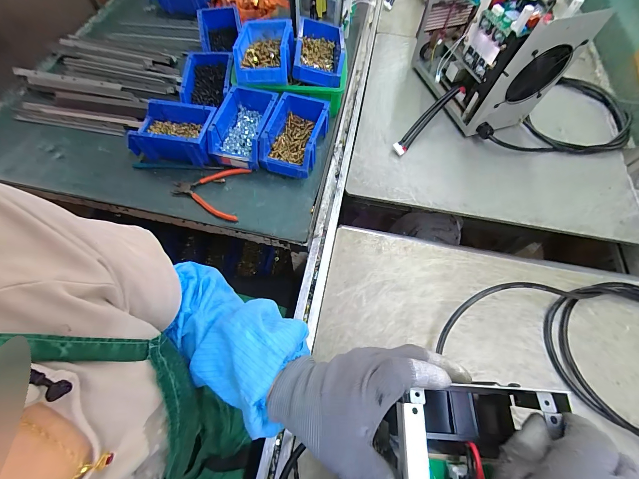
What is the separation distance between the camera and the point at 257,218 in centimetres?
50.6

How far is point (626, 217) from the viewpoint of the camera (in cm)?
55.0

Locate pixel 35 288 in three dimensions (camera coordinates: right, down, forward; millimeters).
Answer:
(-165, 29, 157)

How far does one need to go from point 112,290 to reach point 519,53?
659 millimetres

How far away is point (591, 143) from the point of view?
0.623 m

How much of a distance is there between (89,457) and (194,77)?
688 mm

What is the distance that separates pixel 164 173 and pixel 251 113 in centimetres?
22.2

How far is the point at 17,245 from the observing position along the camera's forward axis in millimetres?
159

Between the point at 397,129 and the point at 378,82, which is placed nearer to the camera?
the point at 397,129

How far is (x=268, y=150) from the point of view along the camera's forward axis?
53.6 cm

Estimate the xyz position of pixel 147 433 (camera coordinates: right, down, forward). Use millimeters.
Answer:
(-133, 150, 209)

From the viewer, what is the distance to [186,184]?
20.90 inches

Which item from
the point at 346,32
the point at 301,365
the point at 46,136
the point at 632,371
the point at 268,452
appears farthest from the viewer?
the point at 346,32

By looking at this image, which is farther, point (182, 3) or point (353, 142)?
point (182, 3)

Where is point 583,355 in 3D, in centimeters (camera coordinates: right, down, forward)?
(42.0, 18.4, 43.0)

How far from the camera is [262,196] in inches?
20.96

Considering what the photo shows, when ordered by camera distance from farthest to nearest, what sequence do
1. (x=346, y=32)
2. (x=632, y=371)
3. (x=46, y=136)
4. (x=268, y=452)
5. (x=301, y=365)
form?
(x=346, y=32) → (x=46, y=136) → (x=632, y=371) → (x=268, y=452) → (x=301, y=365)

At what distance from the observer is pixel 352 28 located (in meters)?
0.754

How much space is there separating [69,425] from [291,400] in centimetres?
14.5

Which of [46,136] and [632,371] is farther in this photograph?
[46,136]

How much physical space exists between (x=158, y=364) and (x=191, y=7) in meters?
0.967

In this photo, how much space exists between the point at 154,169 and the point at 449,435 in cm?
62.7

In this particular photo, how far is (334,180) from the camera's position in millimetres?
583
